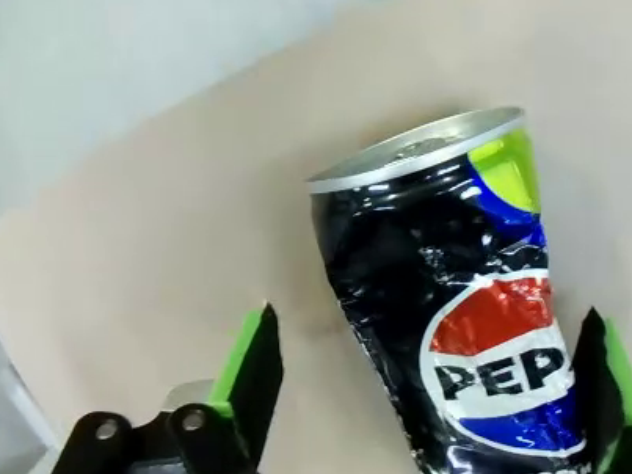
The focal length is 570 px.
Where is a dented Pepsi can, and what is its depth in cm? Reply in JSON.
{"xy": [427, 220], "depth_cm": 11.2}
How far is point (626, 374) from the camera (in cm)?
11.4
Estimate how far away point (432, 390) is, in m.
0.121
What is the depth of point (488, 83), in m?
0.151
